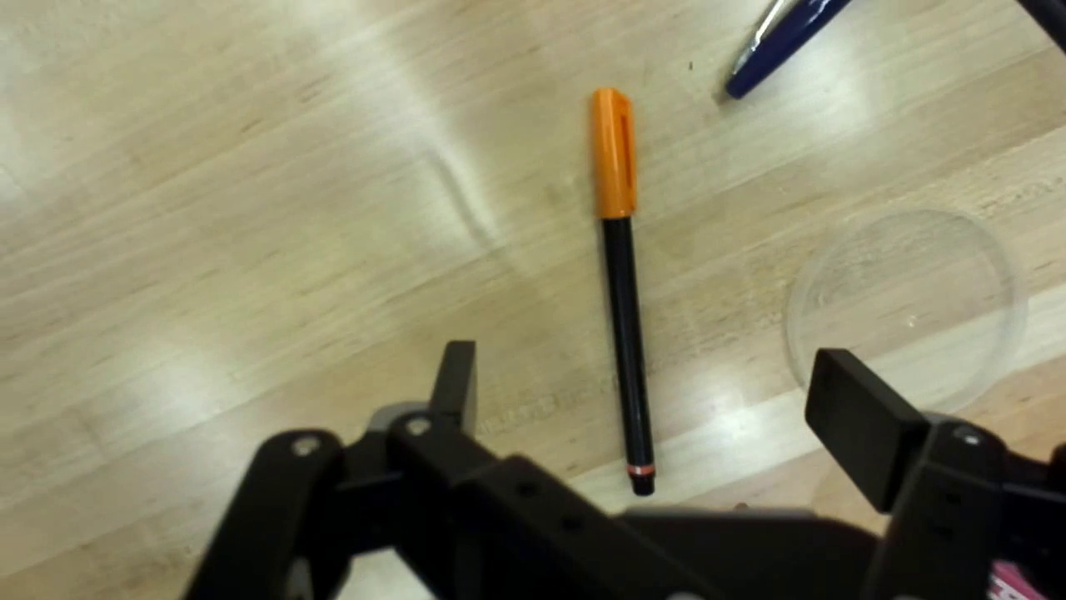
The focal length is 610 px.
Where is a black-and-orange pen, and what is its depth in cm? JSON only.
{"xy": [612, 109], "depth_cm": 19.6}
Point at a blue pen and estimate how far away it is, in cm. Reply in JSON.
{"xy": [771, 59], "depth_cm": 18.9}
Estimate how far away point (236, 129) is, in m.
0.205
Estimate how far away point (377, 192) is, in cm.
21.0
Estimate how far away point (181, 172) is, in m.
0.209
